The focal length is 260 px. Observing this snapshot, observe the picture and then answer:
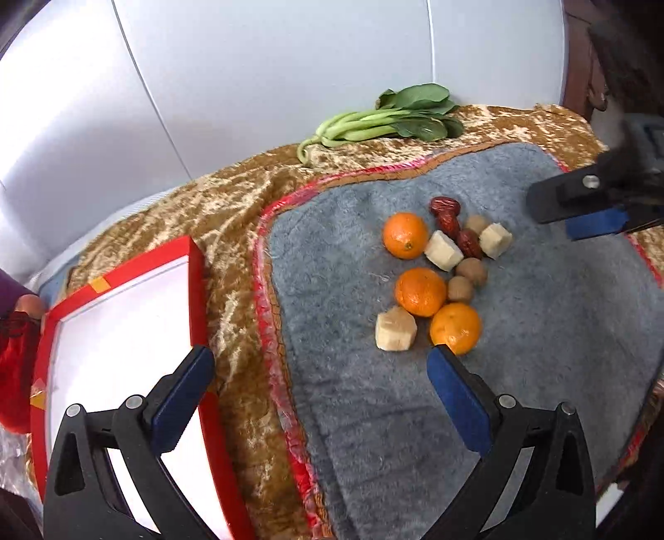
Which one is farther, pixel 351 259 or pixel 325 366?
pixel 351 259

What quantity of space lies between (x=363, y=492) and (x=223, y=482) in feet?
0.274

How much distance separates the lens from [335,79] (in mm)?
259

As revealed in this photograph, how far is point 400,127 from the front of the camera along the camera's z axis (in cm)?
24.9

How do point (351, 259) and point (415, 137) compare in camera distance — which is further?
point (415, 137)

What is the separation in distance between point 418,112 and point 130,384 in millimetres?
418

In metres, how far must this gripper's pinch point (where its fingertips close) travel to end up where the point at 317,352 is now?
0.033

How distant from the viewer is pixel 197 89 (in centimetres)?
21.9

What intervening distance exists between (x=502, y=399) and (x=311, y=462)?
113 mm

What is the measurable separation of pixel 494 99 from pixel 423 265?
1.258 ft

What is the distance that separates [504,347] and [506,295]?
0.040 metres

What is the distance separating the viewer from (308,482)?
0.115 meters

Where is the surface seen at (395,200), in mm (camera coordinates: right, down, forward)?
(61, -59, 194)

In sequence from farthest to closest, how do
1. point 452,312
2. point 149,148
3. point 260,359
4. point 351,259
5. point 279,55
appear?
1. point 149,148
2. point 279,55
3. point 351,259
4. point 260,359
5. point 452,312

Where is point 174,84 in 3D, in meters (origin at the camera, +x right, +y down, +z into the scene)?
(-0.167, -0.220, 0.200)

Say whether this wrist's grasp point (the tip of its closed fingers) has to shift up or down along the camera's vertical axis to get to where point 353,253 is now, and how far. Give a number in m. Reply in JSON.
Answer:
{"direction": "up", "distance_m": 0.049}

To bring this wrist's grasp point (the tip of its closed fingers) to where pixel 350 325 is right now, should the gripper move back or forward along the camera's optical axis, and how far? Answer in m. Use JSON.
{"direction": "forward", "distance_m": 0.036}

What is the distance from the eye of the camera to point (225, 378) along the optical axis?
162 millimetres

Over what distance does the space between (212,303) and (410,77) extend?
0.379 m

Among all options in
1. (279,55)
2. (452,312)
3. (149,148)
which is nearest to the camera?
(452,312)

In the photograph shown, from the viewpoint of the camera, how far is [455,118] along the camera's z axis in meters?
0.245

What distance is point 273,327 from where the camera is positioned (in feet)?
0.552

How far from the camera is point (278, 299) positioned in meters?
0.176

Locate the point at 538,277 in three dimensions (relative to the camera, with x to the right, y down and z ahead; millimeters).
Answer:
(169, 3, 144)

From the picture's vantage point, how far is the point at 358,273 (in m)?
0.180

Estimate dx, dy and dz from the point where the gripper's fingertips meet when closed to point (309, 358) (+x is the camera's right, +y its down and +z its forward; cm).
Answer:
(-0.6, 2.0, 2.8)

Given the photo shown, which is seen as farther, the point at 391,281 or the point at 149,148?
the point at 149,148
